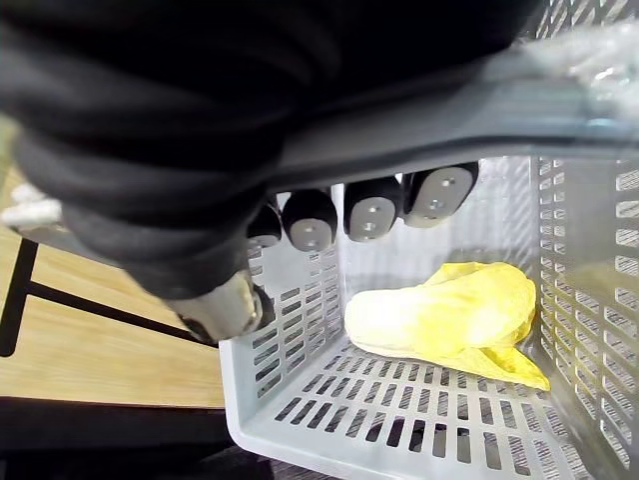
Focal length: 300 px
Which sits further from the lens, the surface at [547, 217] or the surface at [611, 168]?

the surface at [547, 217]

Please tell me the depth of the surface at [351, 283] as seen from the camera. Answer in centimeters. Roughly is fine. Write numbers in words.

thirty-seven centimetres

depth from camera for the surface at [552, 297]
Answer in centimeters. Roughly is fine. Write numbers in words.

twenty-six centimetres

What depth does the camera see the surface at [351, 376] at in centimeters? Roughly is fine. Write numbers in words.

thirty centimetres

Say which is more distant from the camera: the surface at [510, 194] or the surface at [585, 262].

the surface at [510, 194]

